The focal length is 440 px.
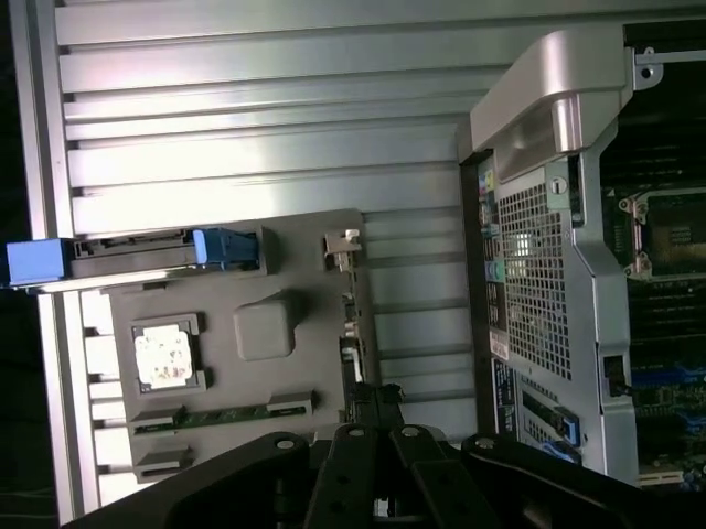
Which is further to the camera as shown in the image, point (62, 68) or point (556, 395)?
point (62, 68)

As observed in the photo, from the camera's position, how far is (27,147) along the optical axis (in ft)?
1.204

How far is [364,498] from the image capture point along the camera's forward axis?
0.254 ft

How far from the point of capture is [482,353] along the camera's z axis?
0.360 m

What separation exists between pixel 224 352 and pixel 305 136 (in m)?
0.196

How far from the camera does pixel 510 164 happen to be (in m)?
0.295

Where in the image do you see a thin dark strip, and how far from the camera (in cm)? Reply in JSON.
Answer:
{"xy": [350, 369], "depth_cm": 29.3}

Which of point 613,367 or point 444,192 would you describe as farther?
point 444,192

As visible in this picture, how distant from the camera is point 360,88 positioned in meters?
0.369

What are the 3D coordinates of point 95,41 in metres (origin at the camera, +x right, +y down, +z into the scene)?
(-0.216, -0.193, 0.362)

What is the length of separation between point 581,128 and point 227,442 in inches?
13.63

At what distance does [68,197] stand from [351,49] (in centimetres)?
27.2

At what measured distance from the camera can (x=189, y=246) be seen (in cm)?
21.5

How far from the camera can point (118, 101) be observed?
36.5cm

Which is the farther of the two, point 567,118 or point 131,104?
point 131,104

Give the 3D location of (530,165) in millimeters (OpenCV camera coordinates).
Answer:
(108, -63, 263)

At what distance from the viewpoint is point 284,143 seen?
1.208 ft

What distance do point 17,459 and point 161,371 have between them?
1287 millimetres
